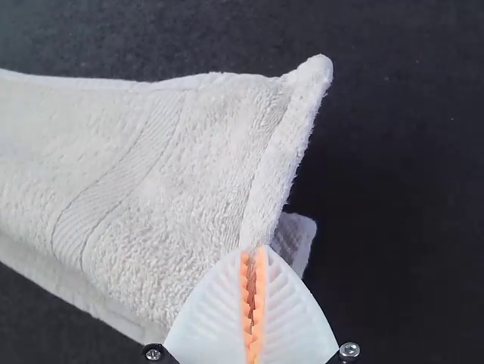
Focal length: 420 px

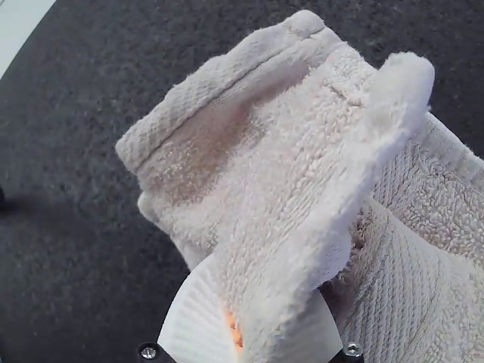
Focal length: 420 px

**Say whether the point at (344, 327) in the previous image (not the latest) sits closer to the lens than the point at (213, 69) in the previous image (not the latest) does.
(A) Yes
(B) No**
(A)

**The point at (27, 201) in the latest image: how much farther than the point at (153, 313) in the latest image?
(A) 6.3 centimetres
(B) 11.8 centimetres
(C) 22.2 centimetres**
(A)

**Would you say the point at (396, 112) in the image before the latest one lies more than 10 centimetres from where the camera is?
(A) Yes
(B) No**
(A)

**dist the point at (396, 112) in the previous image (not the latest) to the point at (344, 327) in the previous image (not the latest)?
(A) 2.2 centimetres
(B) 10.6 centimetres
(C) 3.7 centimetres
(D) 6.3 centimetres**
(B)

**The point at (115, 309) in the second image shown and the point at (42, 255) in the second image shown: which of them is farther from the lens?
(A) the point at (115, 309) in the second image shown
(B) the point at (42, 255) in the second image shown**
(B)

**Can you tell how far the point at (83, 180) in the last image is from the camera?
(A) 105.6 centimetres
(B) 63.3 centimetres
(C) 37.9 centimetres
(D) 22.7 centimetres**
(D)

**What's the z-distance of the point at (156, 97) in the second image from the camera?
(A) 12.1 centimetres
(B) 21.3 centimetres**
(B)

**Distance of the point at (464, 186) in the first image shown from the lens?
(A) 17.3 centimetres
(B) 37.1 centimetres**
(A)

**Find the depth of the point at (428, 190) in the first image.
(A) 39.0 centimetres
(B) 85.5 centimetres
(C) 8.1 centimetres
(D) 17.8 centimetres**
(D)

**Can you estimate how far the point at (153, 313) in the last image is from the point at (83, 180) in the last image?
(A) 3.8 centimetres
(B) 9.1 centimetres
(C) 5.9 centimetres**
(B)

